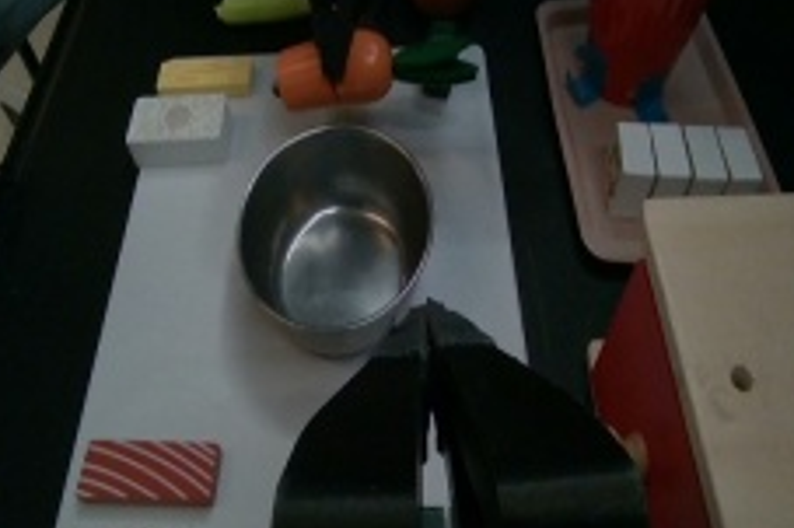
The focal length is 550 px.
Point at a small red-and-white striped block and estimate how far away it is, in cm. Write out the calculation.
Pixel: (113, 473)
Edge pixels: (82, 473), (218, 473)
Size in the image = 218 - 82 = 136 px
Actual size ~ 7.4 cm
Distance = focal length * actual size / size in the image = 550 * 7.4 / 136 = 29.9 cm
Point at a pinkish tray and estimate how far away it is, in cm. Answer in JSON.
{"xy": [701, 89], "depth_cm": 44.6}
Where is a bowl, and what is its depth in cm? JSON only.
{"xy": [334, 229], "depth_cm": 38.0}
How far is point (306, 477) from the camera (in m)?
0.08
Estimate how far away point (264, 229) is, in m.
0.35
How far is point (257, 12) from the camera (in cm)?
48.2
